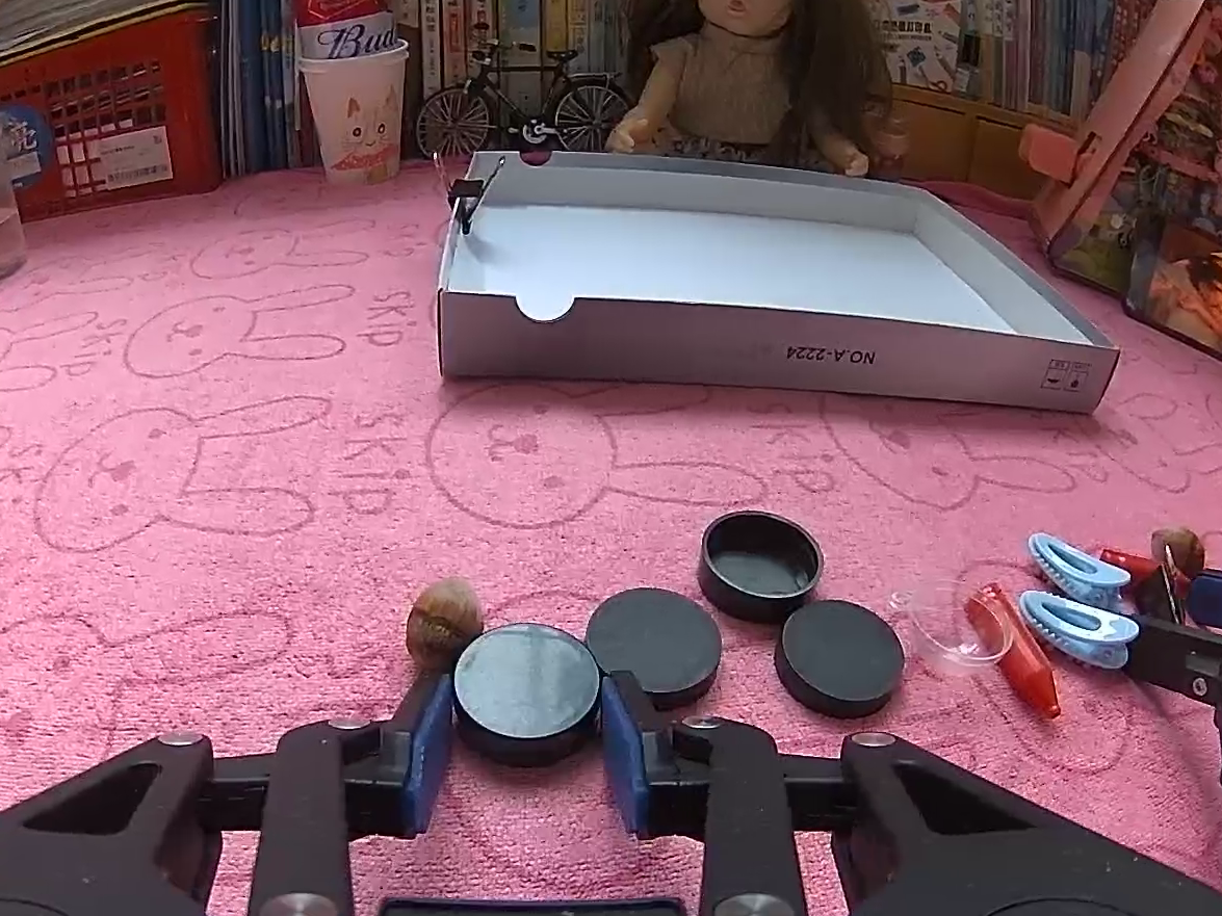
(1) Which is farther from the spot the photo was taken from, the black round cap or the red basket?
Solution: The red basket.
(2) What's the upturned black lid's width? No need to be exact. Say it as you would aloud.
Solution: Thirty-four millimetres.
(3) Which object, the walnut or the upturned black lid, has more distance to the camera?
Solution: The upturned black lid.
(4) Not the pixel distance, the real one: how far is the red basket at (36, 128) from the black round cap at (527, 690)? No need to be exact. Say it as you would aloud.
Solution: Six hundred sixteen millimetres.
